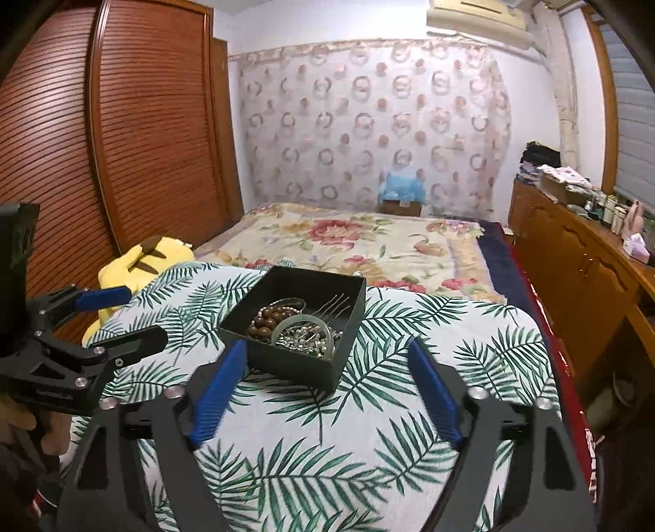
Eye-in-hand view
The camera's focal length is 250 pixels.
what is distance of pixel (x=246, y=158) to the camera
approximately 2.116 m
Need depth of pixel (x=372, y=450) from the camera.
approximately 0.178 m
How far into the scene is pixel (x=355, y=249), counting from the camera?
approximately 1.079 m
